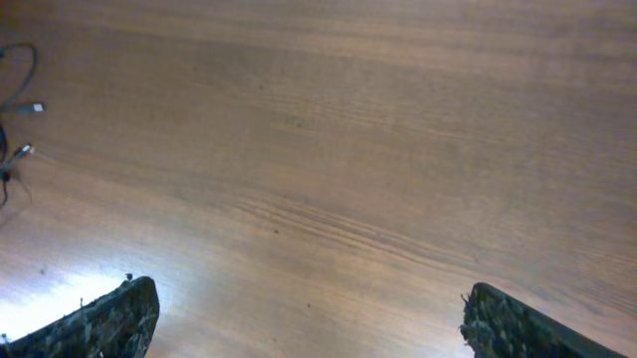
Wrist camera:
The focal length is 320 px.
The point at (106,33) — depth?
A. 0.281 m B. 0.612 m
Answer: B
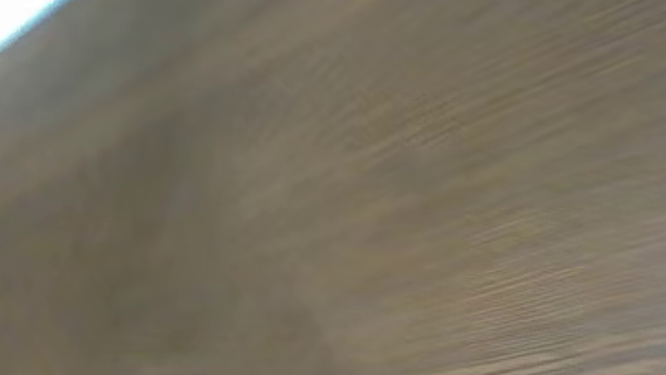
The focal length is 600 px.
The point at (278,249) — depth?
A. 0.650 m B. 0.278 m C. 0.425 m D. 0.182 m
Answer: C
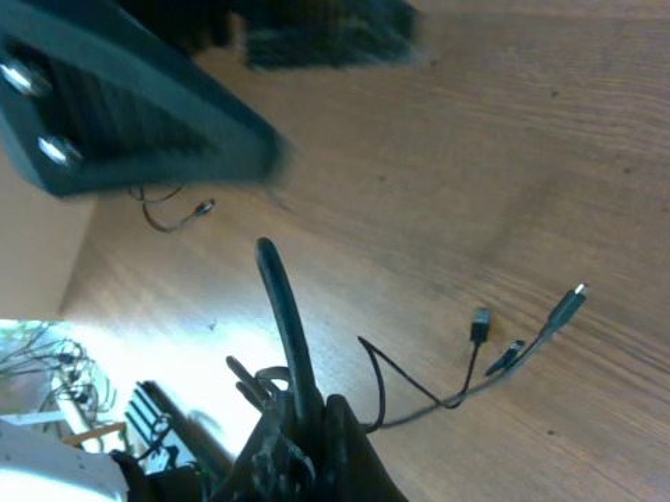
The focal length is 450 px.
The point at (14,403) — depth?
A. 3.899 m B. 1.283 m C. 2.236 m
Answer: C
